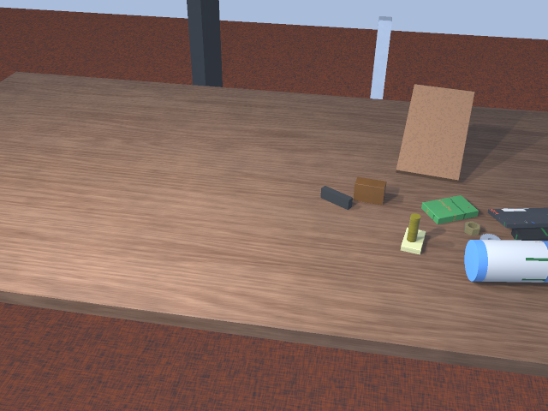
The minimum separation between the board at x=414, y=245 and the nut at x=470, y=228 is 3 inches.
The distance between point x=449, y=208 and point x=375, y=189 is 6 inches.
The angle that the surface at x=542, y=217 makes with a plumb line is 75°.
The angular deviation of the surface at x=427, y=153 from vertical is 50°.
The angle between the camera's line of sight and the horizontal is 33°.
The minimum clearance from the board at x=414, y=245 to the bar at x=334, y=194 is 5 inches.
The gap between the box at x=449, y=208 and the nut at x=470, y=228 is 1 inch.
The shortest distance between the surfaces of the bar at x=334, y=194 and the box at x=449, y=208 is 5 inches.
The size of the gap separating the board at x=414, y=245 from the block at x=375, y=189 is 4 inches.
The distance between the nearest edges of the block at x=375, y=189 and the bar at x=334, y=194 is 1 inch.
